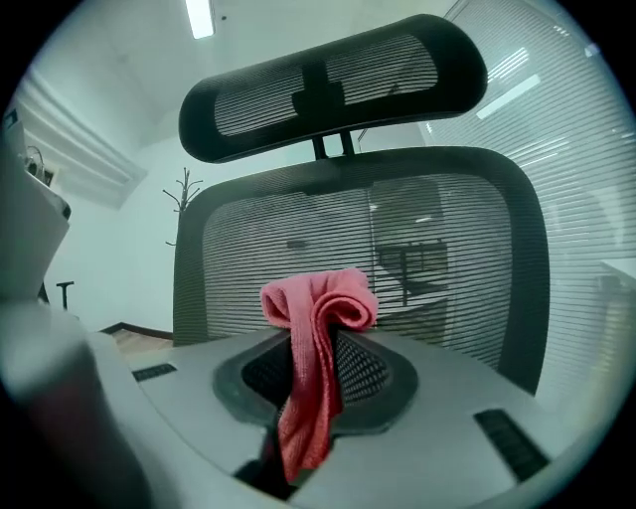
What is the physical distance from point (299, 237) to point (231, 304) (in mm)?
132

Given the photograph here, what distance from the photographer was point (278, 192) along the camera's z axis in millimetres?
204

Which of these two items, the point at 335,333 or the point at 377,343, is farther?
the point at 335,333

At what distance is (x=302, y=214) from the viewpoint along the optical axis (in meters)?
0.19

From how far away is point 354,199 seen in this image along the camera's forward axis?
0.17 m

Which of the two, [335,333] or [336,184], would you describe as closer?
[335,333]

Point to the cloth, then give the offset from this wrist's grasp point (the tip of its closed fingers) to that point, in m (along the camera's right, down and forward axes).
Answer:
(316, 327), offset (0.005, -0.003, -0.016)

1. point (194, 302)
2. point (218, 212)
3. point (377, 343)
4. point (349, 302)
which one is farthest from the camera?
point (218, 212)

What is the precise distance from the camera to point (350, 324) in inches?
3.59

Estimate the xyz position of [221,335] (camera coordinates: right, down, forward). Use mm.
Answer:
(-137, 117, 170)

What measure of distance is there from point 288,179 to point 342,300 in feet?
0.61

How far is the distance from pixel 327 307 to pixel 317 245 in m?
0.10

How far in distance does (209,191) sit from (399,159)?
0.31 m

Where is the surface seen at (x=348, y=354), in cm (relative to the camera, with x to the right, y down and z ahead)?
(1.7, 6.3, 8.0)

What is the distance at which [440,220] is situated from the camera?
0.14 m

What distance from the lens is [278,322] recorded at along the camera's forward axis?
95mm

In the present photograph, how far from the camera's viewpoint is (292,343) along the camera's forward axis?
86mm

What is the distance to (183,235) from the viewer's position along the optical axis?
205mm
